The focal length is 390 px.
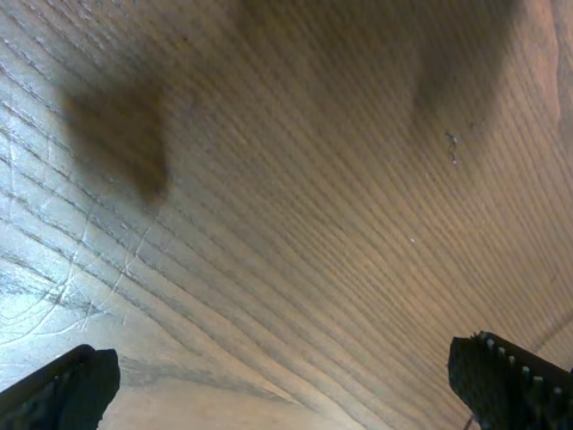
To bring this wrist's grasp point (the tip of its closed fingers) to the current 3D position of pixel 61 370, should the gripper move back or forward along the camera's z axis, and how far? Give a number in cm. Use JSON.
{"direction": "back", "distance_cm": 1.9}

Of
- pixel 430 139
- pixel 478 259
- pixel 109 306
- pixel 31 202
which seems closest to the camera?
pixel 31 202

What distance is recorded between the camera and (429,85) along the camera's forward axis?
0.479 ft

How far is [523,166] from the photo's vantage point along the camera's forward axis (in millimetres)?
182

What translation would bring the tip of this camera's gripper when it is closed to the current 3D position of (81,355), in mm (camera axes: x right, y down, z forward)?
(-42, -3, -11)

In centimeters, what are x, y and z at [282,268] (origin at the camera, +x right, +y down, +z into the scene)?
(-0.2, 2.1, 15.6)

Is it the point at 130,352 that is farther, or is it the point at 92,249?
the point at 130,352

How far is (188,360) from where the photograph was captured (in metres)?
0.159

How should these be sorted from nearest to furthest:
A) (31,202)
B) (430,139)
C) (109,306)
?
(31,202)
(109,306)
(430,139)

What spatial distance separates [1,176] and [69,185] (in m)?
0.018

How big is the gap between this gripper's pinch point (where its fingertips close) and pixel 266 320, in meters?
0.071

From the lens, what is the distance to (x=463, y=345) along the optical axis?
0.091 meters

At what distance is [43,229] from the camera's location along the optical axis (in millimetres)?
118

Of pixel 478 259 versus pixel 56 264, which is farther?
pixel 478 259

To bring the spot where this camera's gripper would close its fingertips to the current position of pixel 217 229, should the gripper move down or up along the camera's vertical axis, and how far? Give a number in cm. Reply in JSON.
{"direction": "up", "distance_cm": 2.9}

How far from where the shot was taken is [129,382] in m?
0.153

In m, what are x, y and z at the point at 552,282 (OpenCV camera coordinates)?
(0.158, 0.040, 0.232)

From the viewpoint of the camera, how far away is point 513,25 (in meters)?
0.149

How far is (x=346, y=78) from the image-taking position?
0.437 ft

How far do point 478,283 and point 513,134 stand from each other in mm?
80

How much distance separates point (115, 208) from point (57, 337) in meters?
0.054

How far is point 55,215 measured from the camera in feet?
0.385

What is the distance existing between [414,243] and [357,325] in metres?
0.048

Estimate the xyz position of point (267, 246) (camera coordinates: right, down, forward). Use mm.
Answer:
(-7, 12, 150)

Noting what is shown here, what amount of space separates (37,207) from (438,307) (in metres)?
0.185

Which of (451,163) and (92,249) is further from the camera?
(451,163)

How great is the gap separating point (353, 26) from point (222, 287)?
103 mm
